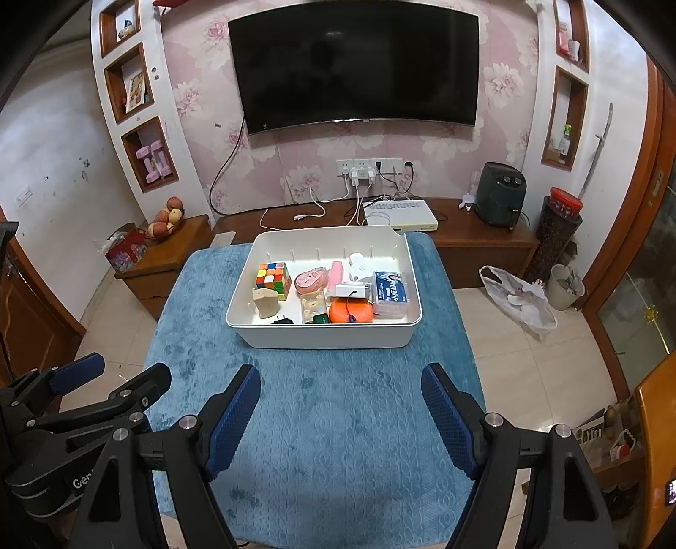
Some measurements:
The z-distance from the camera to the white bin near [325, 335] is 15.7 in.
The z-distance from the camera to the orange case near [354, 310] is 17.2 in.
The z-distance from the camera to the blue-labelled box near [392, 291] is 18.0 in.
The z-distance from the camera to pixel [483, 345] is 44.7 in.
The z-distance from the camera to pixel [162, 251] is 40.6 in.
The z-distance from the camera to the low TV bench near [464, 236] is 43.0 in.
